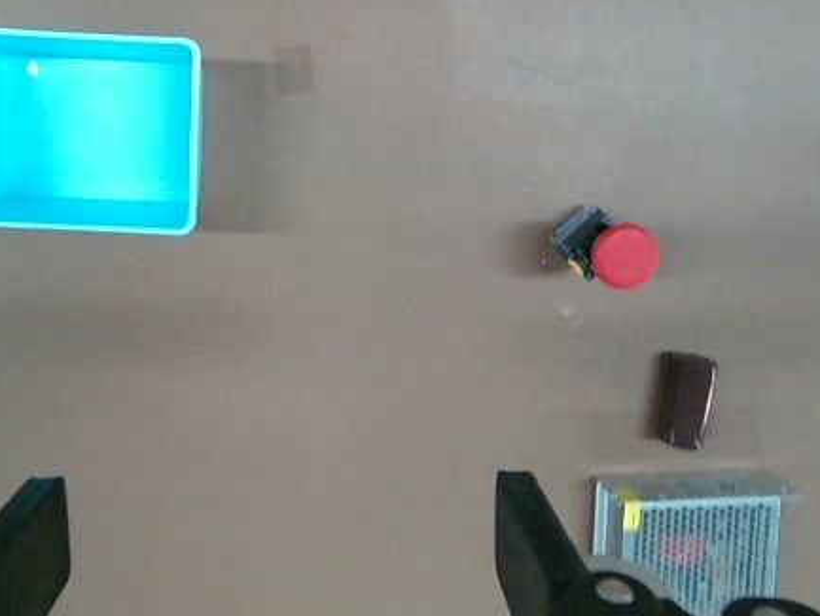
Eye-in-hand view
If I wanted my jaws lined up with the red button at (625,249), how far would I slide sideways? About 0.178 m right, I think.
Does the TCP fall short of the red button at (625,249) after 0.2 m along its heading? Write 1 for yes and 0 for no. 1
